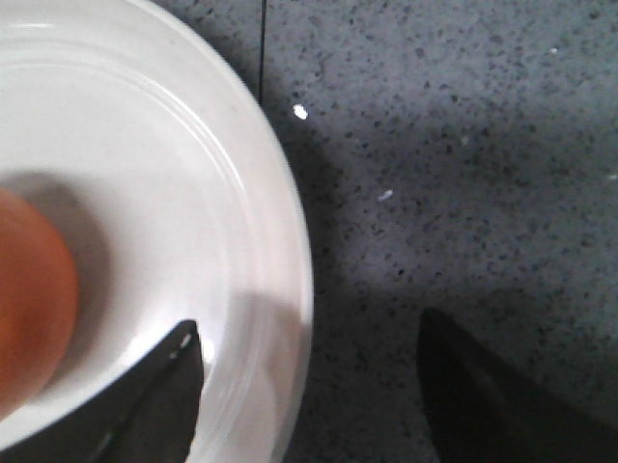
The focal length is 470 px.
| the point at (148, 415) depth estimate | 3.1 in |
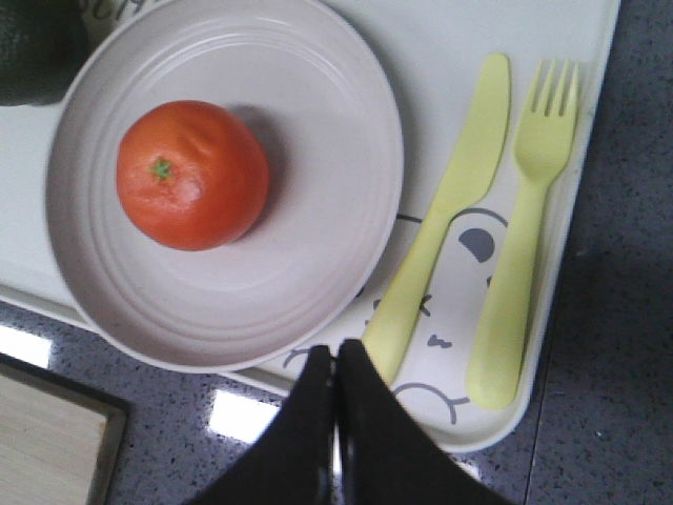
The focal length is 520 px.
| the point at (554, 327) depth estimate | 9.2 in |
